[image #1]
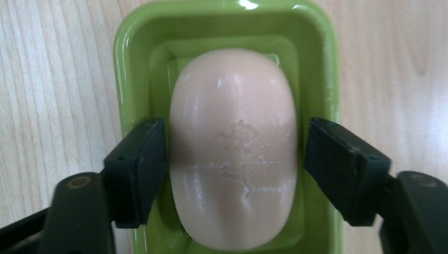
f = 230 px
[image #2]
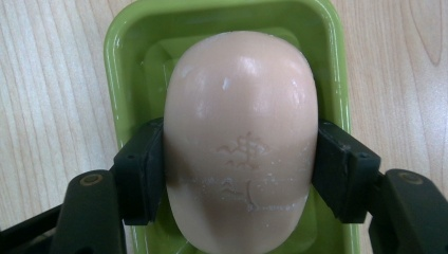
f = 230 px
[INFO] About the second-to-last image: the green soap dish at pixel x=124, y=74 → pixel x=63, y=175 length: 3.0 inches
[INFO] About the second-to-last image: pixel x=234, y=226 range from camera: 3.4 inches
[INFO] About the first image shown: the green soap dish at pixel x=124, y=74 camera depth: 3.7 inches
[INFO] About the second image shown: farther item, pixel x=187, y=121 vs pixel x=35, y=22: Pixel x=35, y=22
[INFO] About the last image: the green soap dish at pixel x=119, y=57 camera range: 3.4 inches
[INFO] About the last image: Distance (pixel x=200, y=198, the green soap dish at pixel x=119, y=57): 2.4 inches
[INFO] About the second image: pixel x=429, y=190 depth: 2.4 inches
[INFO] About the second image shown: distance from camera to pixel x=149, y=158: 2.8 inches
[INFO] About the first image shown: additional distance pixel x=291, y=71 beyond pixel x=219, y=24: 1.1 inches
